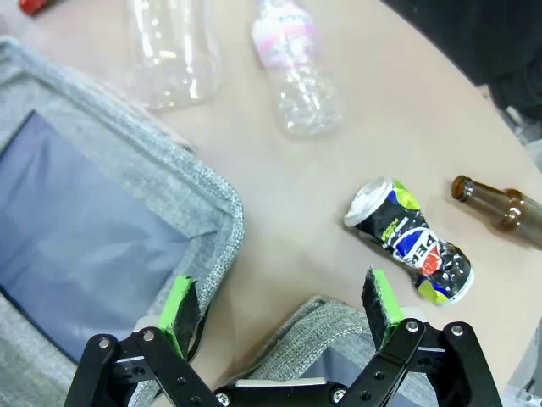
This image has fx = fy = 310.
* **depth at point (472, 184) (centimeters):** 26
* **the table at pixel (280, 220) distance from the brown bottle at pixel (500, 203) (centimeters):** 23
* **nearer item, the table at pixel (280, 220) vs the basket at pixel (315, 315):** basket
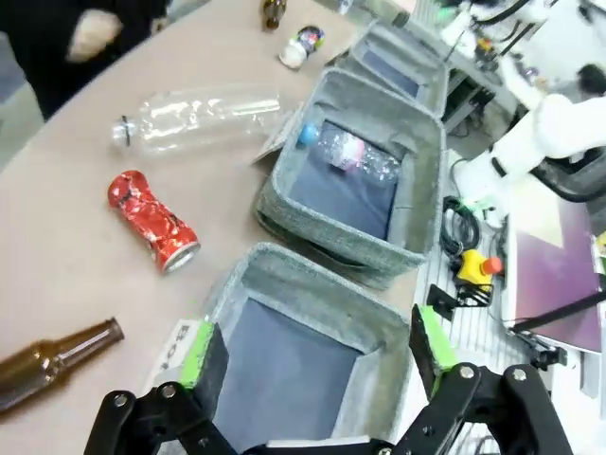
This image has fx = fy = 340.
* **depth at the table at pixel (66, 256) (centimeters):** 33
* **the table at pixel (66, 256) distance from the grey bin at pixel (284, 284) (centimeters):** 26
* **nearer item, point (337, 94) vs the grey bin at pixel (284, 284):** grey bin at pixel (284, 284)
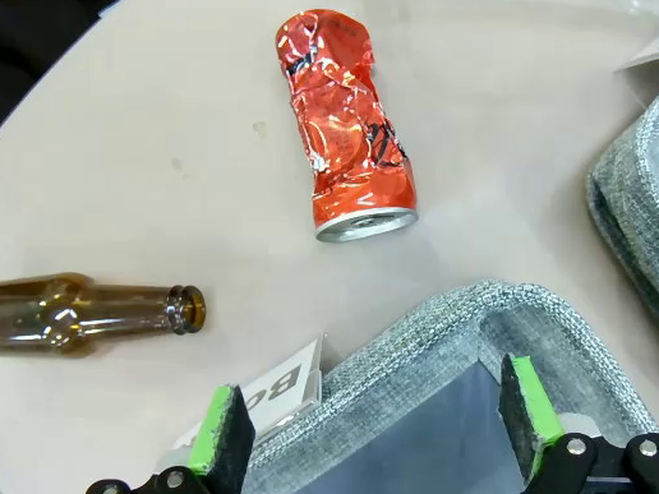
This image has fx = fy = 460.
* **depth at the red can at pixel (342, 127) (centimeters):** 22
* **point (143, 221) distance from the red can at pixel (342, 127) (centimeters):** 15
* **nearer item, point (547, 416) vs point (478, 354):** point (547, 416)
